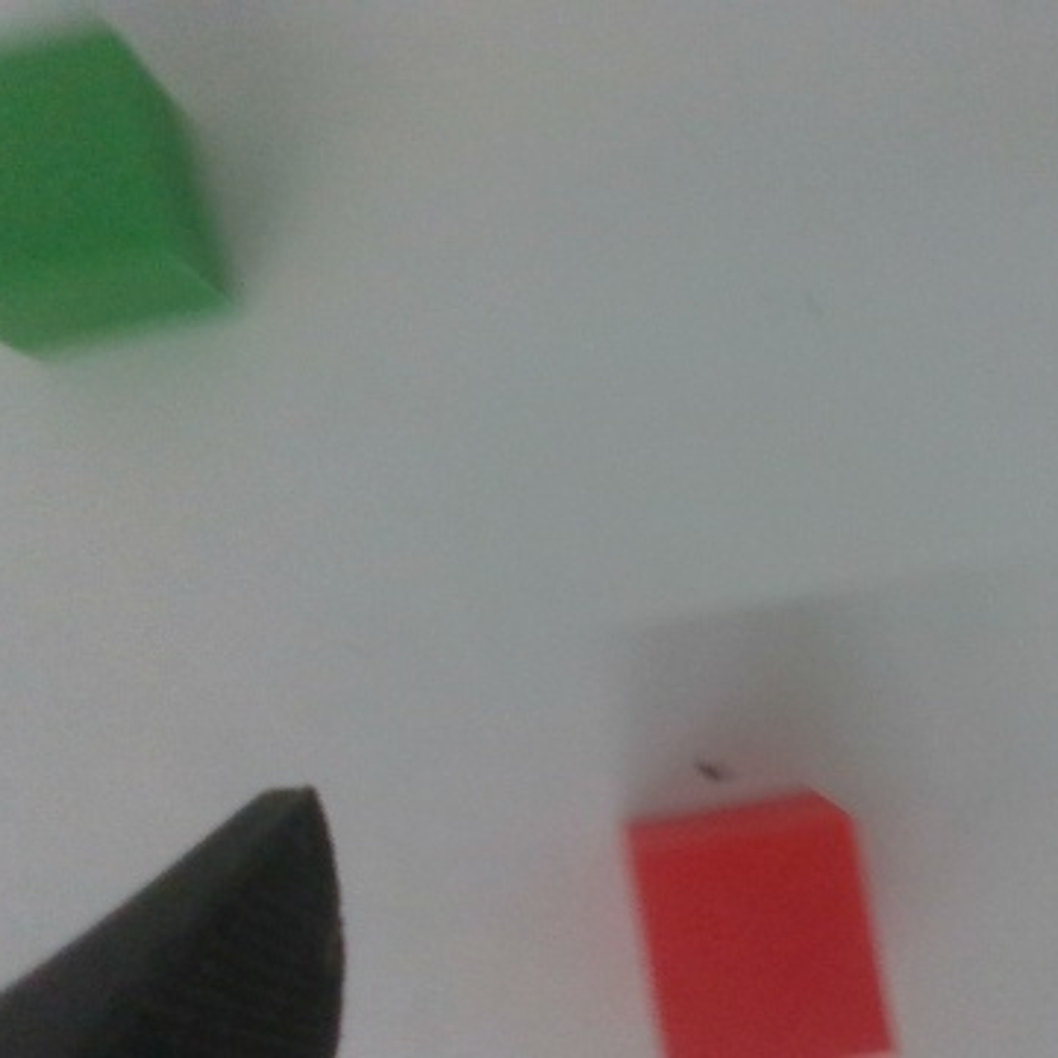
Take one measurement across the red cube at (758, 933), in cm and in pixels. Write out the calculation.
Actual span ≈ 4.4 cm
Endpoints: (647, 951), (870, 915)
Span in the image = sqrt((870 - 647)^2 + (951 - 915)^2) = 226 px
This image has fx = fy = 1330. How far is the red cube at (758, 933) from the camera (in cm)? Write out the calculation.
Distance = focal length * actual span / span in the image = 1330 * 4.4 / 226 = 25.9 cm
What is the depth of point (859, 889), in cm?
26.4
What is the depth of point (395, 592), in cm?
32.5
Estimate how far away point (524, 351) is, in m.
0.334
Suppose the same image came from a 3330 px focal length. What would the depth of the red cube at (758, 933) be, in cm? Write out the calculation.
Distance = focal length * actual span / span in the image = 3330 * 4.4 / 226 = 64.8 cm
